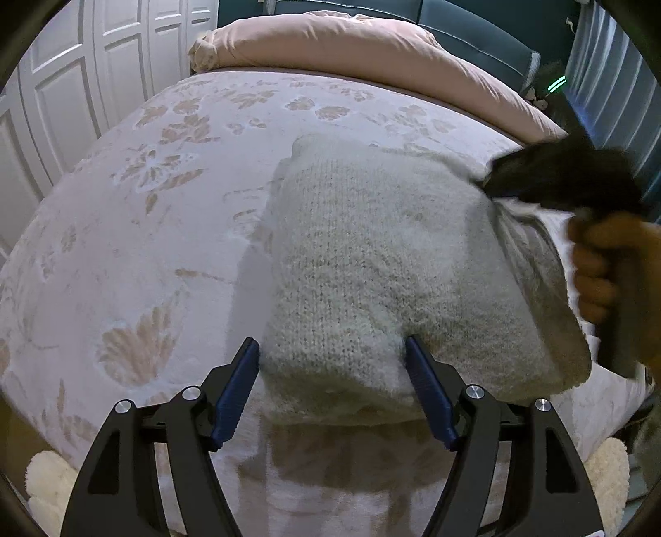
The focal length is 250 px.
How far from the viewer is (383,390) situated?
9.3cm

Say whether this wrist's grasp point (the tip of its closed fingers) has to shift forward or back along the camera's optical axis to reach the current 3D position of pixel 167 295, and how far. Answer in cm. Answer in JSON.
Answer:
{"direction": "forward", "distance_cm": 2.6}

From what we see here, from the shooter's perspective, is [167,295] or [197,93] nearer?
[167,295]

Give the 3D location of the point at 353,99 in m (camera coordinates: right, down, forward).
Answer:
(0.044, -0.369, 0.434)

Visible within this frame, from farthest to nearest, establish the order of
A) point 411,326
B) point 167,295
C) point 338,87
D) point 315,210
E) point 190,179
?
1. point 338,87
2. point 190,179
3. point 167,295
4. point 315,210
5. point 411,326

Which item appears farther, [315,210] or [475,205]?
[475,205]

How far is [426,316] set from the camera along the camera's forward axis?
0.111 metres

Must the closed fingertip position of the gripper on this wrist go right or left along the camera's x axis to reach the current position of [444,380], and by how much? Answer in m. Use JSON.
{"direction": "right", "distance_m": 0.040}

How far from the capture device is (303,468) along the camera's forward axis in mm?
117

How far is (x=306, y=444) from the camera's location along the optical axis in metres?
0.125

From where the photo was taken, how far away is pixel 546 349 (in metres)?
0.117

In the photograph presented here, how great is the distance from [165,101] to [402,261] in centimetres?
55.8

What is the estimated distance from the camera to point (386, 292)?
112 mm

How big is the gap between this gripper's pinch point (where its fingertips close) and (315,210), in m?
0.072

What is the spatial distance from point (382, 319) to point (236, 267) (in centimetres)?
12.1

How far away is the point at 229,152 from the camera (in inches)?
10.23

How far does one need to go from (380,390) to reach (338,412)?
0.90 inches

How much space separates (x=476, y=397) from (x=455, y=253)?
0.296 ft

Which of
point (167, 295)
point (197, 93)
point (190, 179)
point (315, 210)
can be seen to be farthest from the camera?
point (197, 93)

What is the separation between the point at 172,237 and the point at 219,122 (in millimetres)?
235

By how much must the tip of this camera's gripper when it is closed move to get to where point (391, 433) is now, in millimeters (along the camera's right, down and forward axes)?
(37, 61, 5)

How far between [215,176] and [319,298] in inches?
8.12

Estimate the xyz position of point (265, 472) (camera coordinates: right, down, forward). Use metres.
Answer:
(-0.038, 0.110, 0.112)

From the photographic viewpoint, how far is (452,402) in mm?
70

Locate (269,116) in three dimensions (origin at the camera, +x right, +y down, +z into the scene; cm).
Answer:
(-9.6, -24.9, 33.0)

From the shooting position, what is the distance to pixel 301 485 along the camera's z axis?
11.1 cm

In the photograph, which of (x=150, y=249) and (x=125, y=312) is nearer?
(x=125, y=312)
